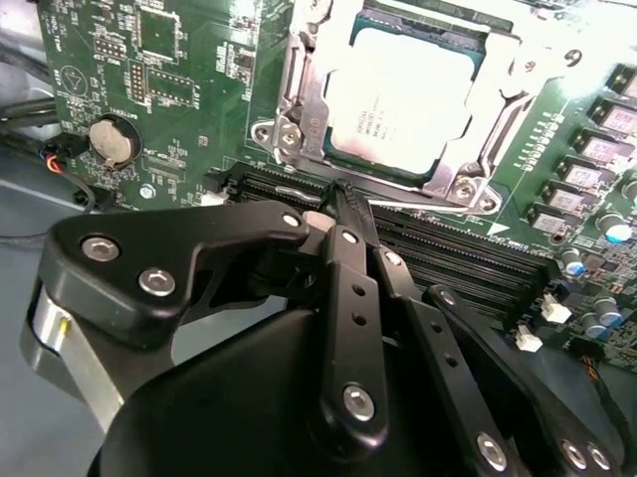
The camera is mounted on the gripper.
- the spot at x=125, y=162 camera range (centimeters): 18
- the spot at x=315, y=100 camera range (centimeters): 14
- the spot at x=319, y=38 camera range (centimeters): 13
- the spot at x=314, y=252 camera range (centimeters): 11
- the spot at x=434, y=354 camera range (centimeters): 9
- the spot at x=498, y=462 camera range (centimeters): 7
